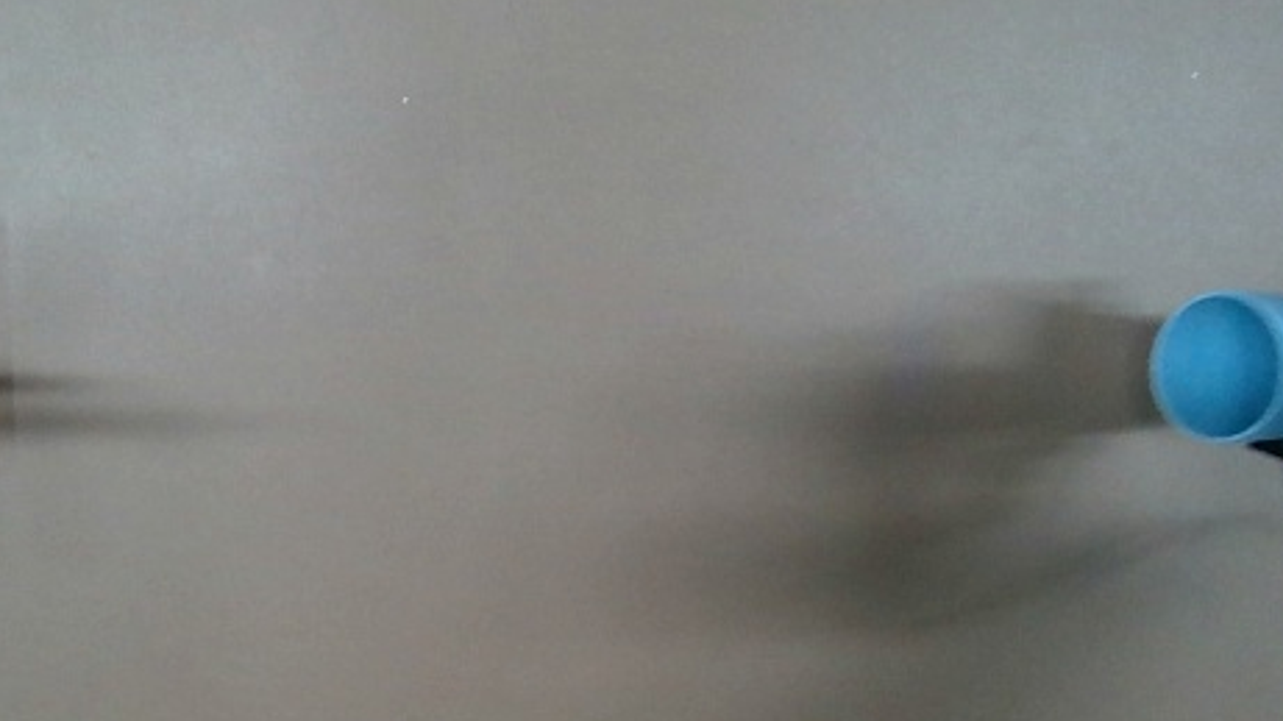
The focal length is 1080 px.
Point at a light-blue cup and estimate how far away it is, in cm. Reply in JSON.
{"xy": [1248, 366], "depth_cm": 47.4}
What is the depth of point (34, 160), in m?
0.618
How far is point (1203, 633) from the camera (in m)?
0.672
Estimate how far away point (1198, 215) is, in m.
0.634
